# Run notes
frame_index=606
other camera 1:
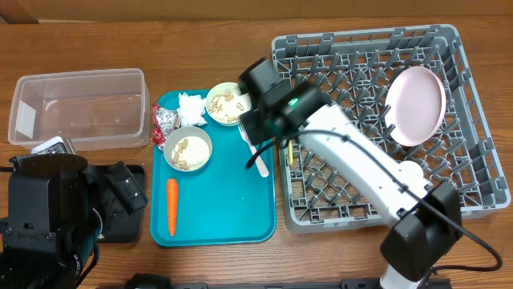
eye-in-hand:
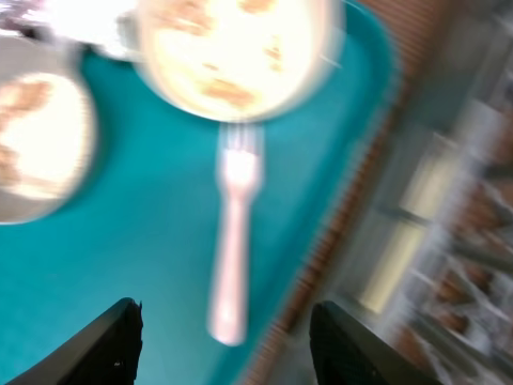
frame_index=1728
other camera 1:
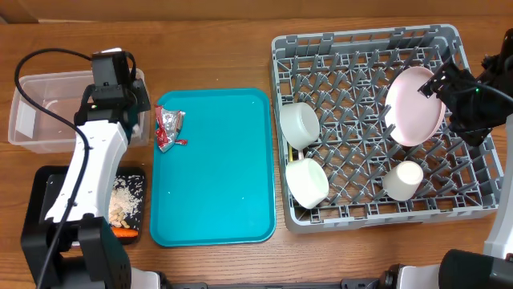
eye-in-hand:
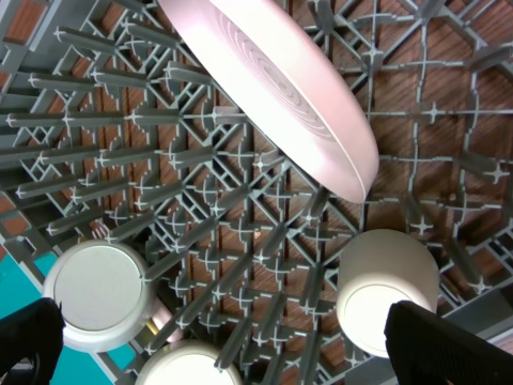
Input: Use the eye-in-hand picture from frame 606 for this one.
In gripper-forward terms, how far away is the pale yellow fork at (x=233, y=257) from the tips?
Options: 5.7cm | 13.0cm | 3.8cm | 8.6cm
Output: 13.0cm
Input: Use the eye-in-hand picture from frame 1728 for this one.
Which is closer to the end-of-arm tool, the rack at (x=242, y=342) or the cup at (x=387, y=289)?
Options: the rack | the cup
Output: the cup
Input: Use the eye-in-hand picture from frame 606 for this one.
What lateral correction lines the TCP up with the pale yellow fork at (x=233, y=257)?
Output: 0.5cm to the right.
